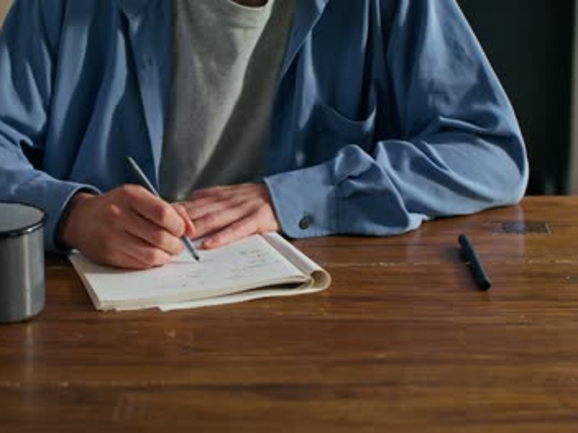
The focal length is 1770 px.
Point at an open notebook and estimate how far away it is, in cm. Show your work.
Pixel: (207, 276)
Endpoints: (86, 286), (322, 269)
Size in pixels = √((322 − 86)² + (286 − 269)²) = 237 px
True size ≈ 20.0 cm
Depth = focal length × true size ÷ size in pixels = 1770 × 20.0 ÷ 237 = 149.4 cm
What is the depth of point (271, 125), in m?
1.823
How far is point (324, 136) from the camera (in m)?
1.815
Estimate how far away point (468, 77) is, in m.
1.760
